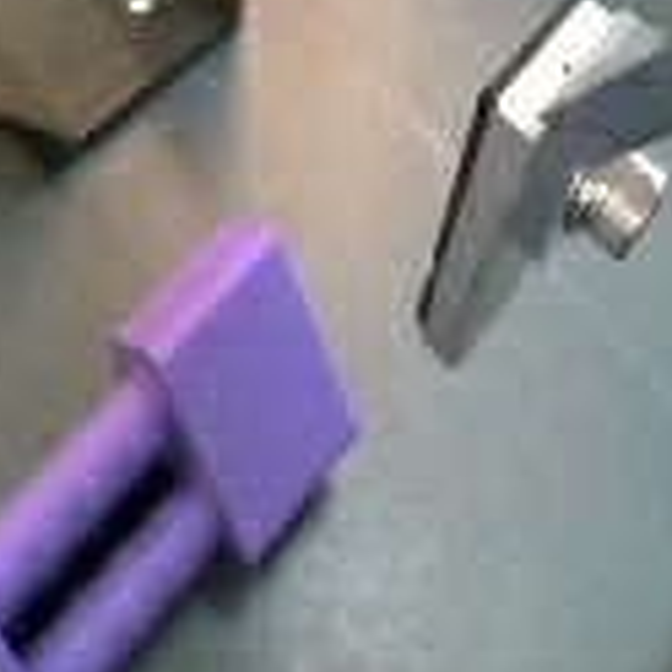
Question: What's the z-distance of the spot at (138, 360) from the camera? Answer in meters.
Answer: 0.204 m

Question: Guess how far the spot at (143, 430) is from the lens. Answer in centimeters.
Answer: 20.0 cm

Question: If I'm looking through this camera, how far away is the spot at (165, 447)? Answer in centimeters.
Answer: 20.8 cm

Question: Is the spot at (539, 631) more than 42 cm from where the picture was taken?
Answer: no

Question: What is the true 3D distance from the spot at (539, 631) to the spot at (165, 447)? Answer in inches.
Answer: 4.3 in

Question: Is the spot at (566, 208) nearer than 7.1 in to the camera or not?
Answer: yes

